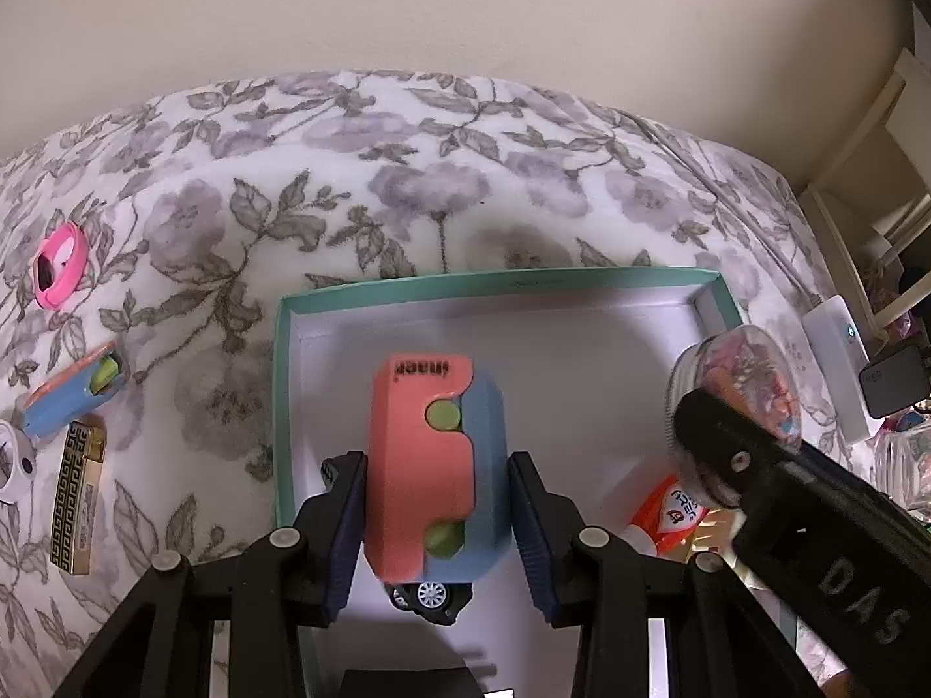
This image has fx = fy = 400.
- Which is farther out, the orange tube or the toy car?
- The orange tube
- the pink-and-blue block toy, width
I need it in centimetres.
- 4 cm
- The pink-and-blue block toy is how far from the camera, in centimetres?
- 11 cm
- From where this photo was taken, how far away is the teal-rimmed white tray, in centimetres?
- 17 cm
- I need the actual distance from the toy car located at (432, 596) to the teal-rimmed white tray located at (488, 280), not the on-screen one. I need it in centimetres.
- 13 cm
